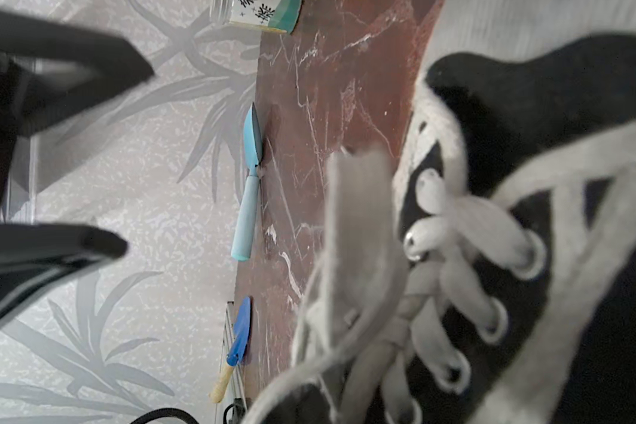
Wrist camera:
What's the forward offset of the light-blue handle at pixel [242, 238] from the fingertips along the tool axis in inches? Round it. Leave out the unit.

14

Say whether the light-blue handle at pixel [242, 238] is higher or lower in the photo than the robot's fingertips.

higher

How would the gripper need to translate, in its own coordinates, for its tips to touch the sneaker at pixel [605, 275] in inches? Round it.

right 2, up 2 and back 1

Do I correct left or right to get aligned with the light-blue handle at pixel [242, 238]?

left

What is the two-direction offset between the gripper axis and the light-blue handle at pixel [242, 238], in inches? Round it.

left 2 and down 9

